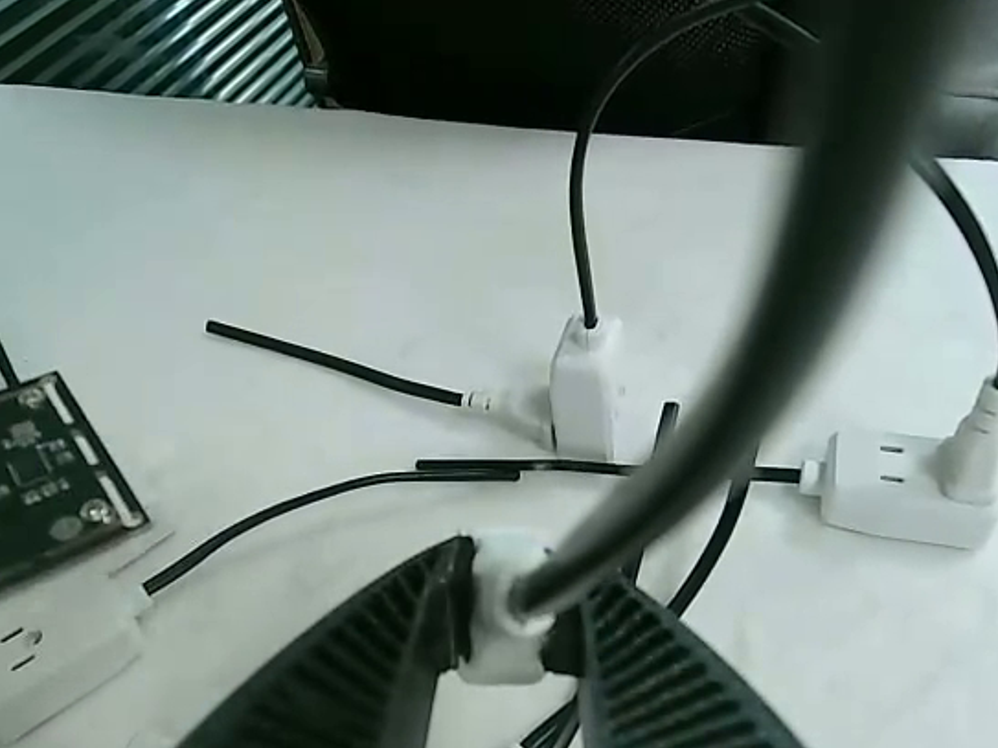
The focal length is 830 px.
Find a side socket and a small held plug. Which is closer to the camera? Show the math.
Side socket: at (886, 487), depth: about 25.4 cm
Small held plug: at (500, 611), depth: about 12.2 cm
Depths: 12.2 < 25.4
Closer: small held plug
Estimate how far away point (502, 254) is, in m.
0.38
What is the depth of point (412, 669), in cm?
10.4
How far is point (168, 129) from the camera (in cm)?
48.7
